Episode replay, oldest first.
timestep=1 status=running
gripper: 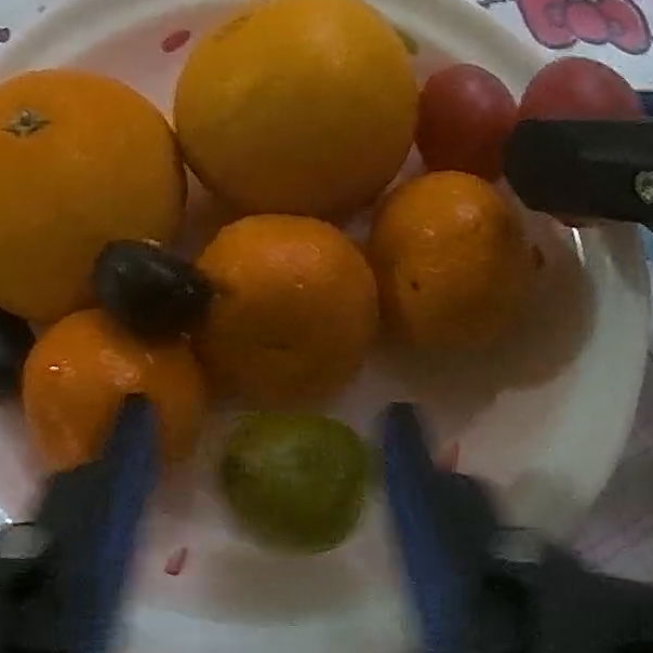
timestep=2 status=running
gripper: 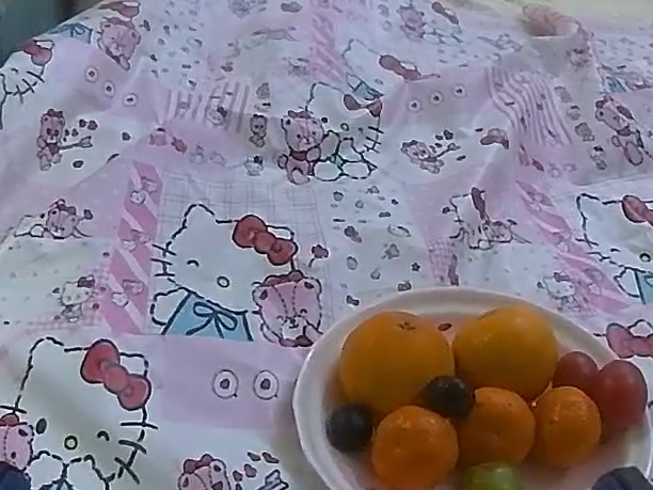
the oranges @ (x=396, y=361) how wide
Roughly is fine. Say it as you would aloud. sixty-one millimetres
